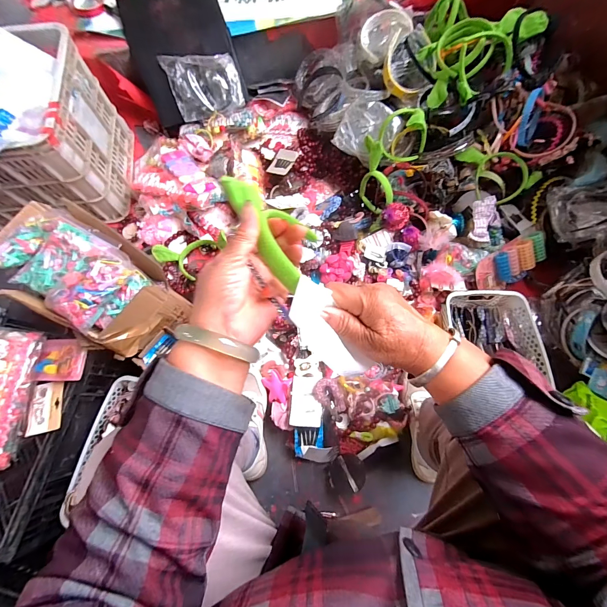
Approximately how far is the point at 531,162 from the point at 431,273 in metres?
0.372

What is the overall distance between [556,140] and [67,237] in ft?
3.545

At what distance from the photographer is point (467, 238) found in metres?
0.785

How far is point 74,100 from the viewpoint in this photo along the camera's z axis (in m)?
0.741

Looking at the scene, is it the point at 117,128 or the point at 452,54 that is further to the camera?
the point at 117,128

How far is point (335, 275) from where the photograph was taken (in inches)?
30.50

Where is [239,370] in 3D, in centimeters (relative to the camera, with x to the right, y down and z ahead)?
(-5.7, 5.9, 27.4)

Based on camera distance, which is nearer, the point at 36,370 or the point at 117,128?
the point at 36,370

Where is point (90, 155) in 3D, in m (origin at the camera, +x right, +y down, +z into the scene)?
(-0.528, -0.366, 0.771)

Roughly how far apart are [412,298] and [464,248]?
181mm

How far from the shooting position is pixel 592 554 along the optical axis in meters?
0.219

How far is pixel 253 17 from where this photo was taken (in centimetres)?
90.0

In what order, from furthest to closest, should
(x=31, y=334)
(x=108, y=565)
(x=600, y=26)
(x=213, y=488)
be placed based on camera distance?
(x=600, y=26)
(x=31, y=334)
(x=213, y=488)
(x=108, y=565)

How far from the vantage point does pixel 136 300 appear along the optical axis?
0.578 meters

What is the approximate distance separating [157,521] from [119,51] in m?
1.153

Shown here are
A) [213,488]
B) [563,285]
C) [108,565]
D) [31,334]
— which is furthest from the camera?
[563,285]

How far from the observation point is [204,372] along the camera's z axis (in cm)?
25.0

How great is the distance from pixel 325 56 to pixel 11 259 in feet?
3.114

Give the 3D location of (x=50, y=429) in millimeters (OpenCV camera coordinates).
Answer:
(-462, 230, 569)

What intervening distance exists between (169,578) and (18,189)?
36.17 inches

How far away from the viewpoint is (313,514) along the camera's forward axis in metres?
0.347

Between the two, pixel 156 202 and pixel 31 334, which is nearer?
pixel 31 334

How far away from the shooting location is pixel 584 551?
0.223 m
